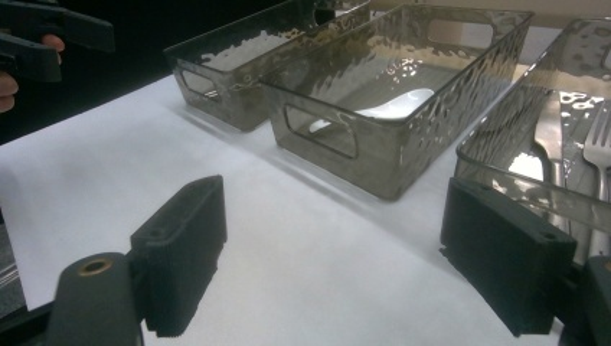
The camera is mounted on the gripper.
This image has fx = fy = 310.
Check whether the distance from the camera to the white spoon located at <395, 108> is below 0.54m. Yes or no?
yes

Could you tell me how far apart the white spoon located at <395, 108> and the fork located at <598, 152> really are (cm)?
About 17.5cm apart.

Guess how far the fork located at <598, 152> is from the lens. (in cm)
The depth is 26.4cm.

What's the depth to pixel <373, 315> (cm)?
It's roughly 19.2cm from the lens.

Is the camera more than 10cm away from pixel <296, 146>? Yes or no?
yes

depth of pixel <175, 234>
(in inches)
The depth is 2.6in.

